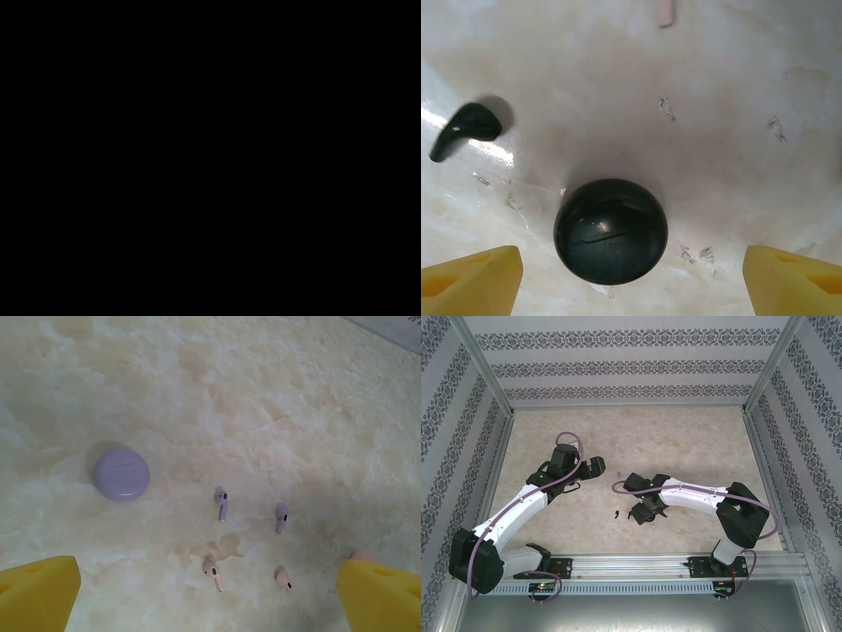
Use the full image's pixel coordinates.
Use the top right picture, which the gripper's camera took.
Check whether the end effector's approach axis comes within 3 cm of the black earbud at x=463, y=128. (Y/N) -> N.
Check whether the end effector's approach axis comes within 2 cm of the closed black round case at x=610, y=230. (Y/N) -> Y.
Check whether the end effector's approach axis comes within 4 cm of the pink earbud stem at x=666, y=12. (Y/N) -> N.
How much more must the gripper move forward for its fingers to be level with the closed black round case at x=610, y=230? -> 16 mm.
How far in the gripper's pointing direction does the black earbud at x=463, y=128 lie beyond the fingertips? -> 22 mm.
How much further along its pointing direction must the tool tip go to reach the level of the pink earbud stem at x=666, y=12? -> 41 mm.
